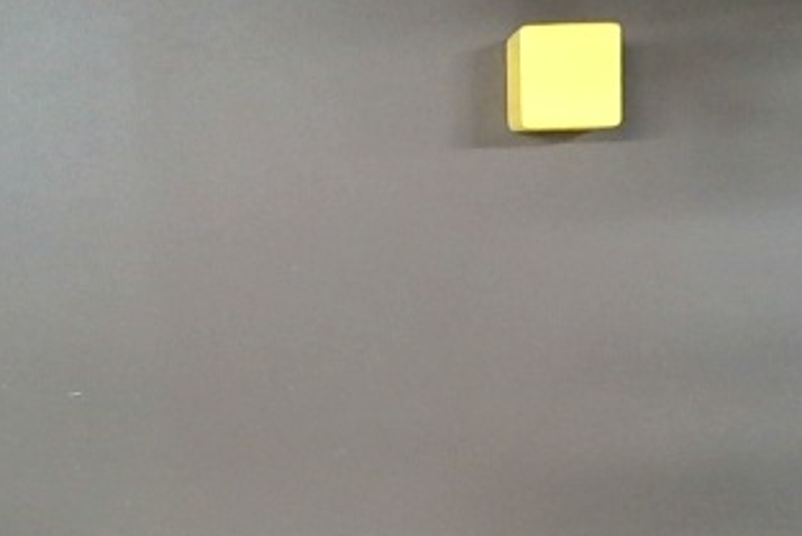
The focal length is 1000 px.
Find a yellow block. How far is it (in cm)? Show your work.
Pixel: (559, 62)
Edges: (508, 78), (621, 78)
Size in the image = 621 − 508 = 113 px
Actual size ≈ 5.4 cm
Distance = focal length × actual size / size in the image = 1000 × 5.4 / 113 = 47.8 cm
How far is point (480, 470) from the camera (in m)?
0.566
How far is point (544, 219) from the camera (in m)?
0.543
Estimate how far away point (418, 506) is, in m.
0.570
